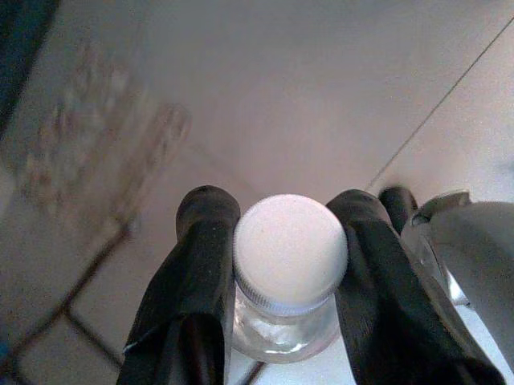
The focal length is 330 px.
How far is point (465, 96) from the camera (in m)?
0.546
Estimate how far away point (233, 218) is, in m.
0.085
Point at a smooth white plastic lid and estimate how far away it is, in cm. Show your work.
Location: (290, 240)
Endpoints: (290, 195), (290, 314)
Apparent size = 314 − 195 = 119 px
Actual size ≈ 2.9 cm
Distance from the camera = focal length × actual size / apparent size = 330 × 2.9 / 119 = 8.0 cm
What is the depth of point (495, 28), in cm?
53.2
